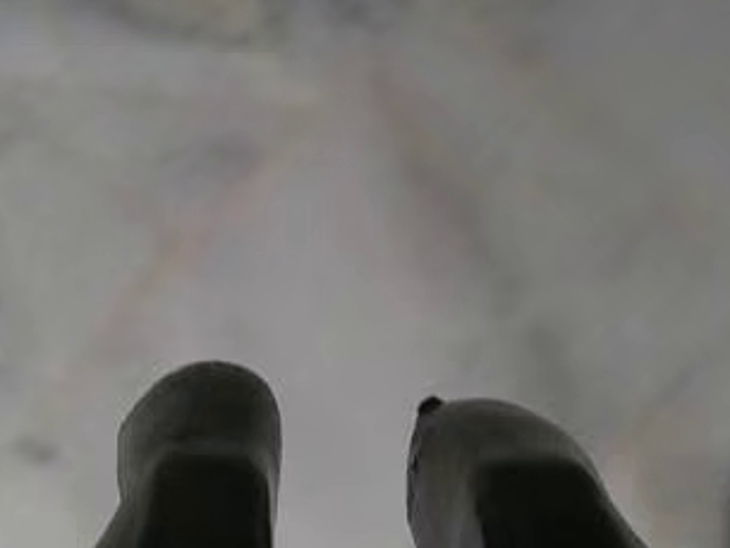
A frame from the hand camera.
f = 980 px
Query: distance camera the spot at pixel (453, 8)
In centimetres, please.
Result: 66.6 centimetres
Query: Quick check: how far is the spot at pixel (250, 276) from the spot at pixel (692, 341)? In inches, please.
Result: 11.3 inches
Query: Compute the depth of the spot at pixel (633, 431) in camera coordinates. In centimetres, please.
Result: 62.8 centimetres
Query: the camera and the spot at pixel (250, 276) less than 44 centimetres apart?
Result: No
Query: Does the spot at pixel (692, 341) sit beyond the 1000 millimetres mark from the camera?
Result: No
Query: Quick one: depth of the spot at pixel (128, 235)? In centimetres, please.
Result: 67.8 centimetres
